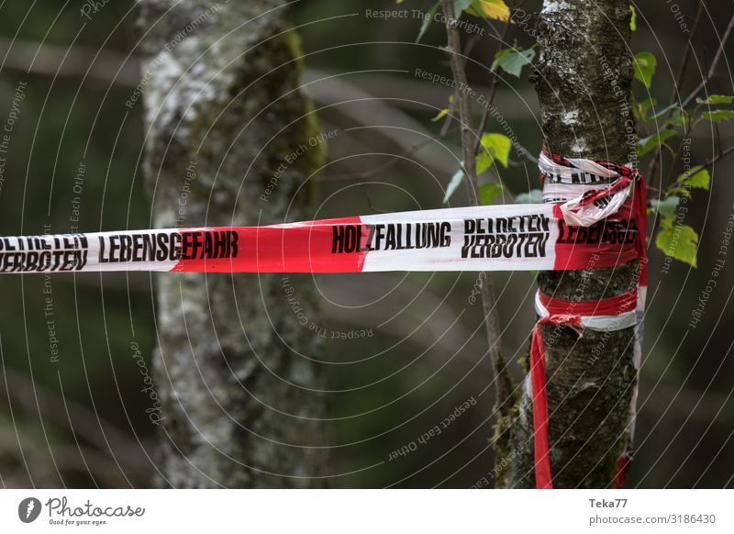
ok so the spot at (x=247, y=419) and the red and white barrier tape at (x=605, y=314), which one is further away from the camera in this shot The spot at (x=247, y=419) is farther.
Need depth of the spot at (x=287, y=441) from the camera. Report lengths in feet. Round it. 6 feet, roughly.
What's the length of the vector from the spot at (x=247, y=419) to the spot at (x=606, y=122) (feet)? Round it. I get 3 feet.
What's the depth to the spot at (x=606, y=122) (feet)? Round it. The depth is 5 feet.
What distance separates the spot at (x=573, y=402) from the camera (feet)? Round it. 5 feet from the camera.
